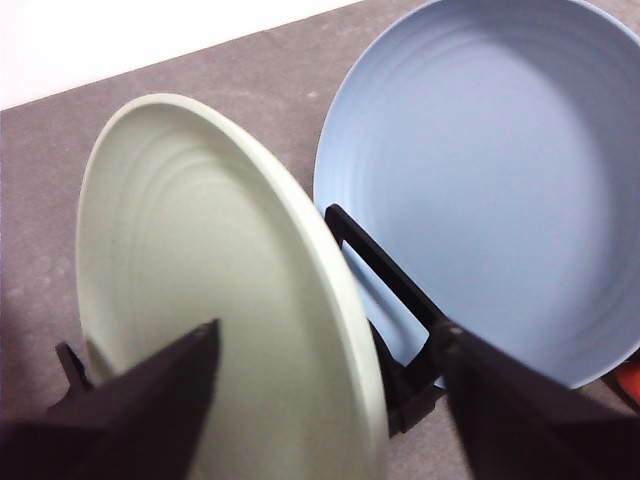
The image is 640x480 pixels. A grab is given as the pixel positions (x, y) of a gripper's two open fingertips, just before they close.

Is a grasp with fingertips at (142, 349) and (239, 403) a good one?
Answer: No

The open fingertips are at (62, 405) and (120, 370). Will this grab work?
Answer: Yes

